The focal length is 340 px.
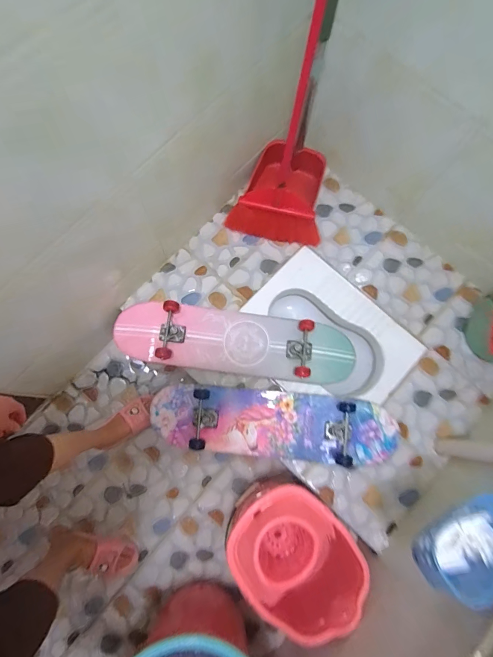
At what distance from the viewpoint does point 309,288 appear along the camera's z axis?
1.135m

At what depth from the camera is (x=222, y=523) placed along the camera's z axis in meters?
1.077

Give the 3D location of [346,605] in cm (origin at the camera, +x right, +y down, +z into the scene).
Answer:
(25.2, 69.9, 82.3)

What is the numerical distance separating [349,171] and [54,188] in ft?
2.907

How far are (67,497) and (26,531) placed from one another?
16.4 centimetres

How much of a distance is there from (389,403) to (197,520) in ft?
2.392

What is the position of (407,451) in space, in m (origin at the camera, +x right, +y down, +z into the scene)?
(0.488, 0.374, 1.016)

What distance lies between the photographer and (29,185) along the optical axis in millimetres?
593

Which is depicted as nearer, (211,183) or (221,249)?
(211,183)

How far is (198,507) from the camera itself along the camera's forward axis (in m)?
1.084

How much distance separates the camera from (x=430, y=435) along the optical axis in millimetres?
1024

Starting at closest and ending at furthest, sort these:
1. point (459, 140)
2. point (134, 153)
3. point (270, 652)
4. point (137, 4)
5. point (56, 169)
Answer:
point (137, 4) < point (56, 169) < point (134, 153) < point (459, 140) < point (270, 652)

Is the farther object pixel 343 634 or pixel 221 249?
pixel 221 249

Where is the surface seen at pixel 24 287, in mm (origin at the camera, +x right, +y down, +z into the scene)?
(-487, -89, 730)

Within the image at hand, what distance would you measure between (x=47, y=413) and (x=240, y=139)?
3.530 ft

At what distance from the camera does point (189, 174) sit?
36.14 inches

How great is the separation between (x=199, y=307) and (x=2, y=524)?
3.165 feet

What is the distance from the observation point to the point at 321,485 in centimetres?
100.8

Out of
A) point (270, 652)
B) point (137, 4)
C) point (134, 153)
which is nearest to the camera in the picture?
point (137, 4)

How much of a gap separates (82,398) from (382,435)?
100.5 cm

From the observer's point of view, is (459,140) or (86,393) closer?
(459,140)

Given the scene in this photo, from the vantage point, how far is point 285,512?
81.9 centimetres

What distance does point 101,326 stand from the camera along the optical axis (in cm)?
110.7
